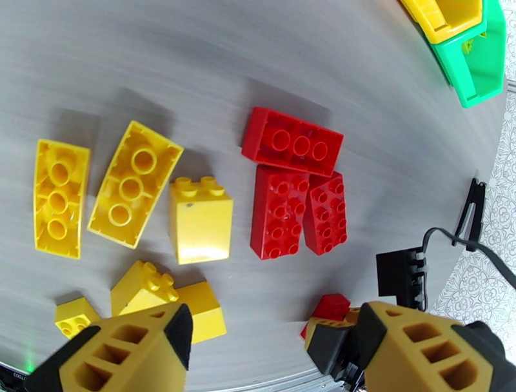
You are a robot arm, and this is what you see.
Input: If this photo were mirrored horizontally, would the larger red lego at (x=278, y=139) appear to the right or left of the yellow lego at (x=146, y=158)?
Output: Left.
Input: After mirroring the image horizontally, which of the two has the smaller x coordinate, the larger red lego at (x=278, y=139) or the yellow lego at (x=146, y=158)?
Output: The larger red lego.
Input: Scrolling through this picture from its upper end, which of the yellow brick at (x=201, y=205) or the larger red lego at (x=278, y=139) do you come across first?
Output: The larger red lego.
